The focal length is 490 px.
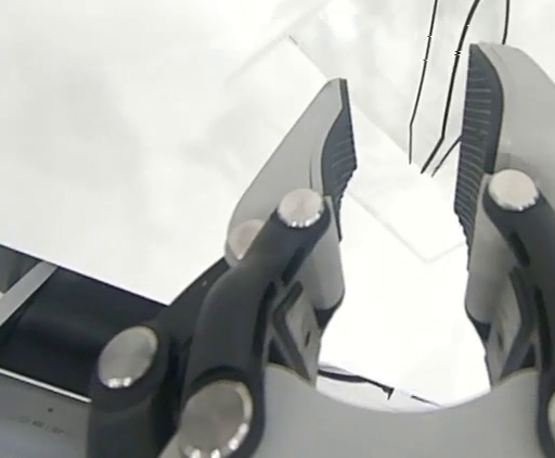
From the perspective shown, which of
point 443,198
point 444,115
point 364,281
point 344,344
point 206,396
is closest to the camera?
point 206,396

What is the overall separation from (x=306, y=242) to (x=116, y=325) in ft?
2.410

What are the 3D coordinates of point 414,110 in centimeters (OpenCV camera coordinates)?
(5.0, -4.3, 17.1)

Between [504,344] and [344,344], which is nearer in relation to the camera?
[504,344]

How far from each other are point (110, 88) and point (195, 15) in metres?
0.050

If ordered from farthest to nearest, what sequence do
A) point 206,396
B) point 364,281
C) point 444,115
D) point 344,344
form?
point 344,344 > point 364,281 > point 444,115 > point 206,396

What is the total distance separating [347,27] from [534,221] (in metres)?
0.110

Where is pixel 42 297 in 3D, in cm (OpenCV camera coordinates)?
(-28.0, 6.7, 76.3)

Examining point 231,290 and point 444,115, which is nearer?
point 231,290

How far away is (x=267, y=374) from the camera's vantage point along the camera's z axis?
0.243 ft

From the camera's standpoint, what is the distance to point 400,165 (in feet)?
0.629

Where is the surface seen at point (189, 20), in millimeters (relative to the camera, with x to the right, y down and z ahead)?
(-31, -72, 169)

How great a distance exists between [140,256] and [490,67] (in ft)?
0.698

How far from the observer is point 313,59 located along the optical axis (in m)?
0.167

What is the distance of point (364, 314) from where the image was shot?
0.267 meters

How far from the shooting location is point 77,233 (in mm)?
266

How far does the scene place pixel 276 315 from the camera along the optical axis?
0.263 ft

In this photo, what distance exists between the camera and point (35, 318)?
2.537 feet

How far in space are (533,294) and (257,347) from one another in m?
0.038

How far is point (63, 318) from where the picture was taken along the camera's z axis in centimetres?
77.0

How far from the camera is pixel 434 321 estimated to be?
0.854 ft

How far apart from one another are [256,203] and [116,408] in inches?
1.35

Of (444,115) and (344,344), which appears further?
(344,344)
